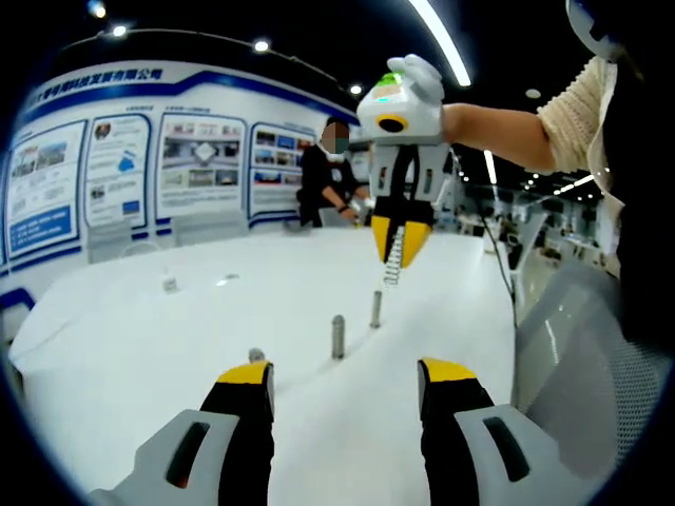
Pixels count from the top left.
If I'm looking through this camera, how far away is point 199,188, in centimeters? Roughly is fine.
Depth: 175 centimeters.

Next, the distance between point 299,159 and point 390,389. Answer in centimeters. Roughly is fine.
It comes to 279 centimeters.

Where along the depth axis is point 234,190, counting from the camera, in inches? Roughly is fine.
About 80 inches from the camera.

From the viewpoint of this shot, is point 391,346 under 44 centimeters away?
Yes.

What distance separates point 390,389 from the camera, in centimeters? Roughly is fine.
About 20 centimeters.

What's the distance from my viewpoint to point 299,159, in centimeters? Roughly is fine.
That's 257 centimeters.

